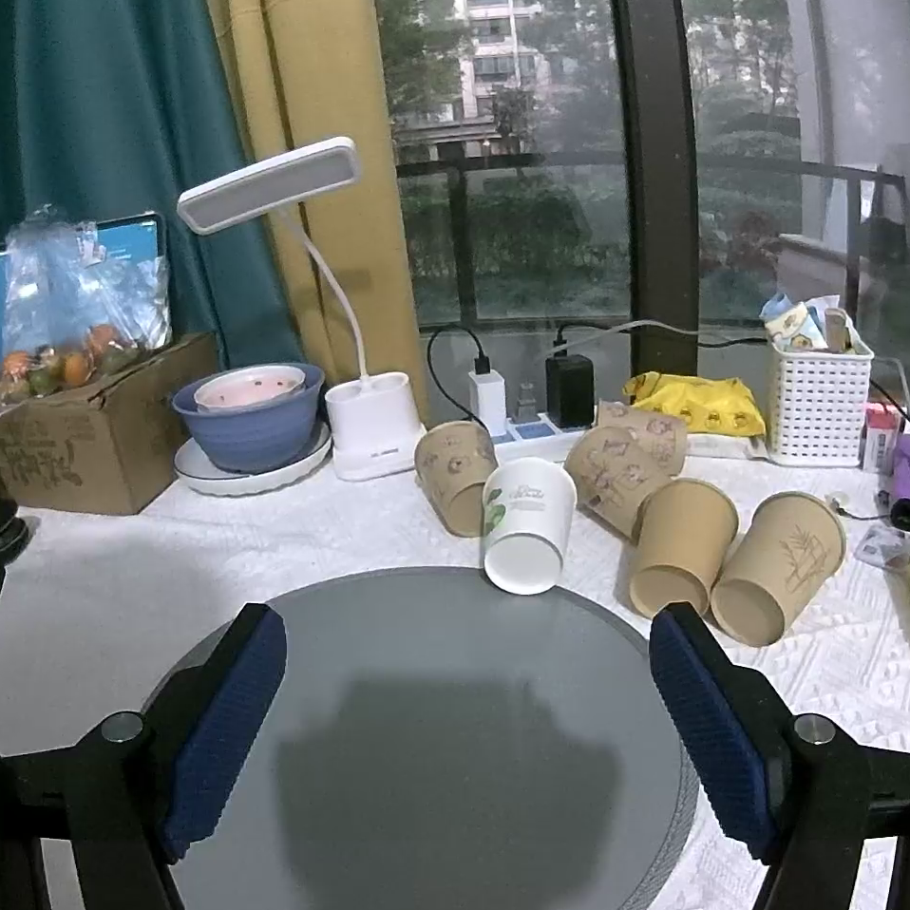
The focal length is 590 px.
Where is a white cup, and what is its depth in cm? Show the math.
Location: (525, 524)
Edge pixels: (482, 524), (570, 528)
Size in the image = √((570 − 482)² + (528 − 524)²) = 88 px
True size ≈ 5.9 cm
Distance from the camera = focal length × true size / size in the image = 590 × 5.9 / 88 = 39.6 cm
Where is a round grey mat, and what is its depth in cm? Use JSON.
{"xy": [438, 781], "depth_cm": 25.6}
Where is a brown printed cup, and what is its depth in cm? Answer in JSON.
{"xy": [454, 477], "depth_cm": 45.6}
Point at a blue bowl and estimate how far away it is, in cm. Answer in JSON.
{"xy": [253, 415], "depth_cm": 52.6}
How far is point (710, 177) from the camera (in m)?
0.584
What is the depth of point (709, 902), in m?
0.175
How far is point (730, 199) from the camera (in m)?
0.594
